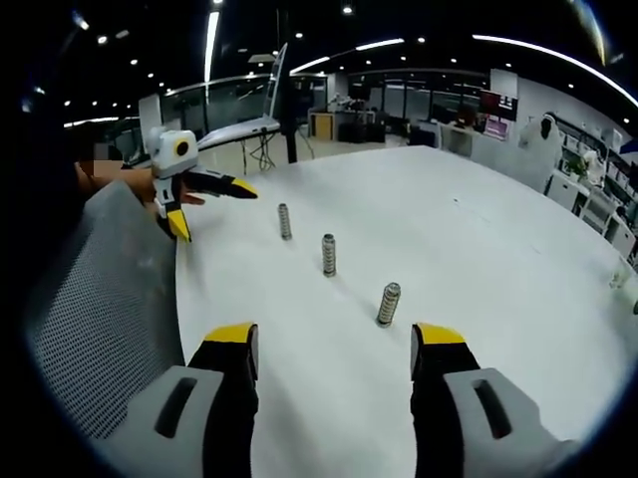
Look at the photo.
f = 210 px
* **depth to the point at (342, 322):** 0.210 metres
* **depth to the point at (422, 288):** 0.242 metres
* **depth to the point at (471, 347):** 0.164 metres
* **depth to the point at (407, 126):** 4.344 metres
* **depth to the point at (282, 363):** 0.171 metres
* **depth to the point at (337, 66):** 4.468 metres
